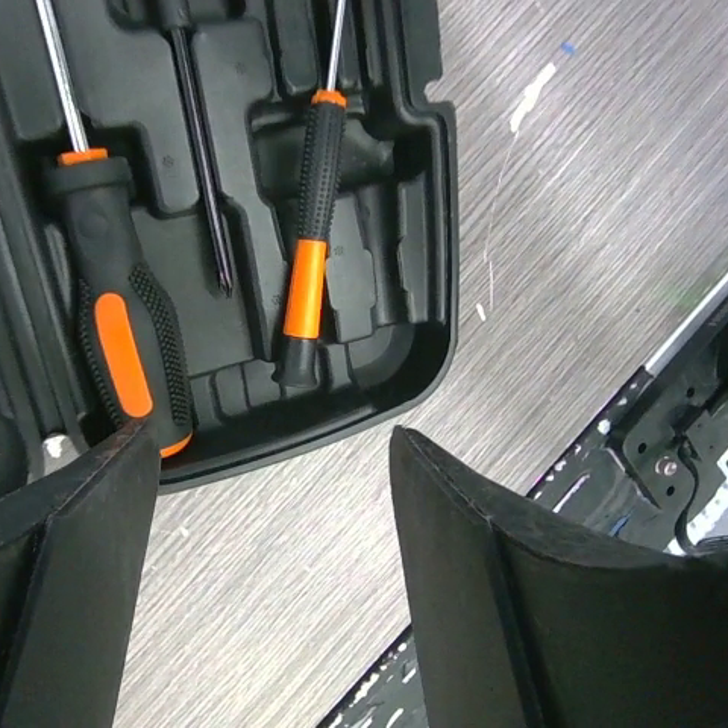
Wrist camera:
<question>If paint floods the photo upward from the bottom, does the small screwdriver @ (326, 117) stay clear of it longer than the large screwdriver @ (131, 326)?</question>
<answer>Yes.</answer>
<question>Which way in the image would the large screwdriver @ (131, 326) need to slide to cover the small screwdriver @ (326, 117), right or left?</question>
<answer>Right.</answer>
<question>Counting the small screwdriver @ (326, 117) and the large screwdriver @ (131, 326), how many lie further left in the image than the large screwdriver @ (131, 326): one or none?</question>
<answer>None.</answer>
